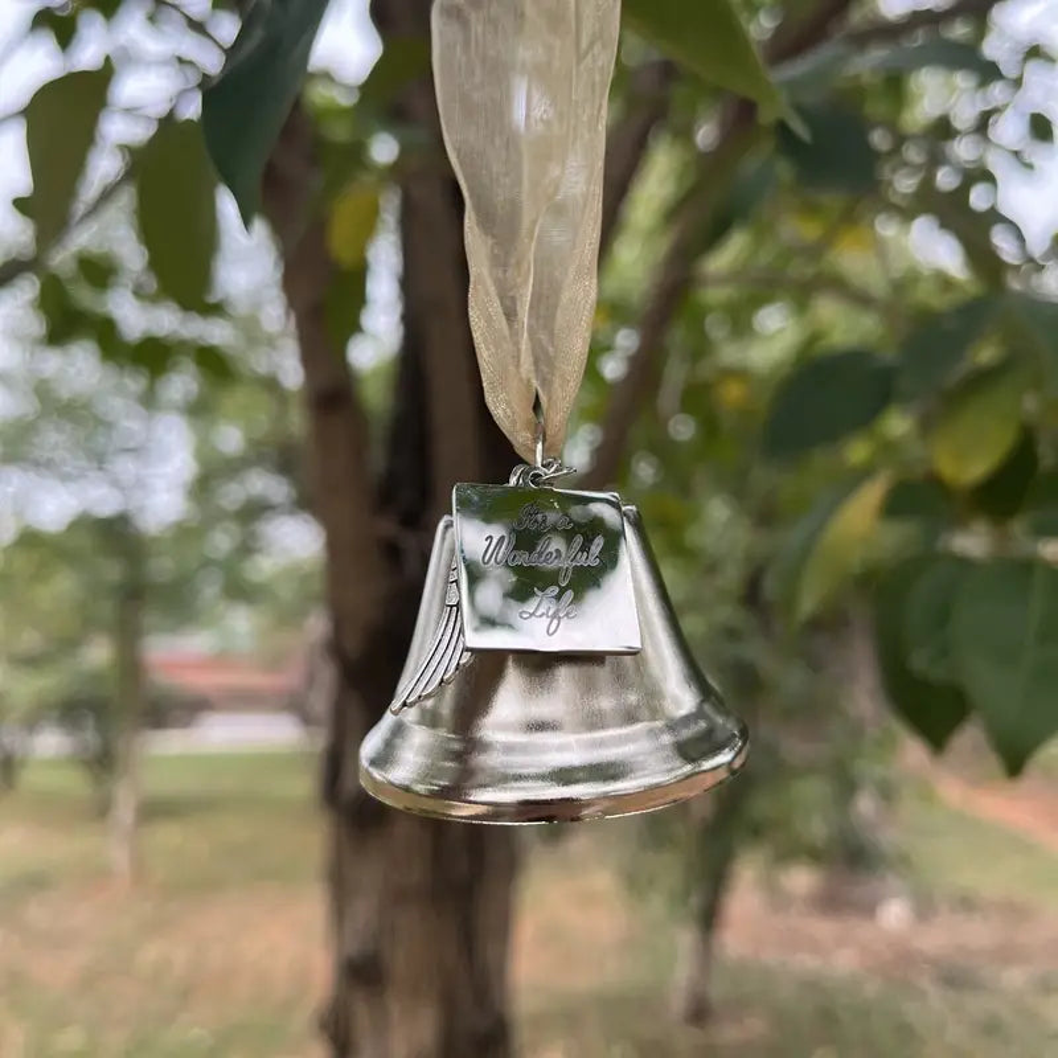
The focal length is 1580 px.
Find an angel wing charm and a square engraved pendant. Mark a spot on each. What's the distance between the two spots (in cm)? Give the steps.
Angel wing charm: pixel (438, 652), depth ≈ 27.8 cm
Square engraved pendant: pixel (544, 570), depth ≈ 25.9 cm
Gap in the image plane ≈ 2.4 cm
Depth gap = 27.8 - 25.9 = 1.9 cm
Total distance = √(gap in the image plane² + depth gap²) = √(2.4² + 1.9²) = 3.1 cm
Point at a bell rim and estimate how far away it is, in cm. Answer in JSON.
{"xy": [566, 804], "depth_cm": 25.1}
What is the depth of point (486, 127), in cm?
24.1
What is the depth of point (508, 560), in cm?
25.9
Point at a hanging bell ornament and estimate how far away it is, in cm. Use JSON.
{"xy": [548, 671], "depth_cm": 27.3}
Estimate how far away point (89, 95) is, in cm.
31.9
